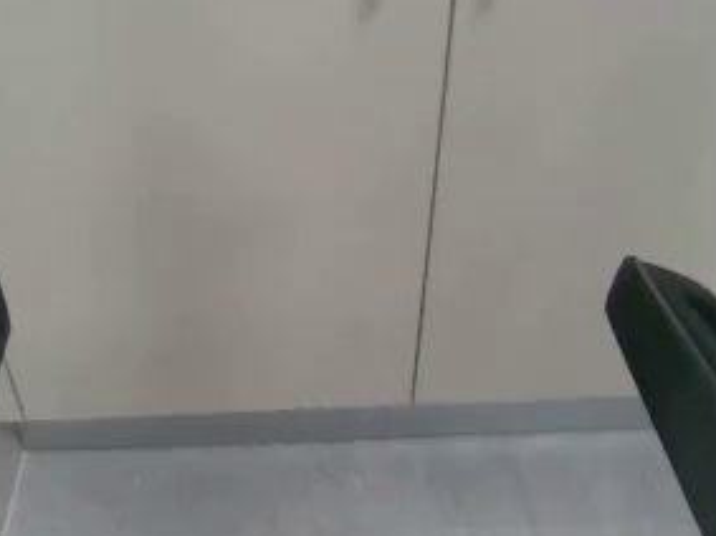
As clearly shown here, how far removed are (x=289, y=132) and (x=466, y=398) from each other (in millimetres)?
332

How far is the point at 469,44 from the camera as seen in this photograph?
60.1 cm

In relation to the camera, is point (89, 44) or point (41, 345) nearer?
point (89, 44)

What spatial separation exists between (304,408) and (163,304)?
0.19 metres

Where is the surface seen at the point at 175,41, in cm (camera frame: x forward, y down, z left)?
(57.2, -15.6, 12.7)

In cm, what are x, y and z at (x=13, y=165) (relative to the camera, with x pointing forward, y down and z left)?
(61.1, -7.9, 26.2)

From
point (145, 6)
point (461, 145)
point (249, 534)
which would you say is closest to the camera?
point (145, 6)

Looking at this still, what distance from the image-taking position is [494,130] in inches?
25.37

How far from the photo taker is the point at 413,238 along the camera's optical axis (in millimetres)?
695

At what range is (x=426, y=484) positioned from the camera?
0.87m

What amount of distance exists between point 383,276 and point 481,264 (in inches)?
3.27

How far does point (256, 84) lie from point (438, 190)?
0.17 metres

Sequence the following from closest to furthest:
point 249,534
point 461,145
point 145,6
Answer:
point 145,6 < point 461,145 < point 249,534

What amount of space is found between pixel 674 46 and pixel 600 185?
4.49 inches

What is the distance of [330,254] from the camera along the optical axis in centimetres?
69.3

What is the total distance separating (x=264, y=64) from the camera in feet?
1.93

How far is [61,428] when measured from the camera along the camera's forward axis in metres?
0.85

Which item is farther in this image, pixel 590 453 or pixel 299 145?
pixel 590 453

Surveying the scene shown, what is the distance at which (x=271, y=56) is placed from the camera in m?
0.59

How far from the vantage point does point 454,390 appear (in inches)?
31.73

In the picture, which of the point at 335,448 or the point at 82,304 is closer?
the point at 82,304

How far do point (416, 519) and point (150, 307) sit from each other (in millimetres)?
353

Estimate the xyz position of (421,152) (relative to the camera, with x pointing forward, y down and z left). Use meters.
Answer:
(0.648, -0.086, -0.045)
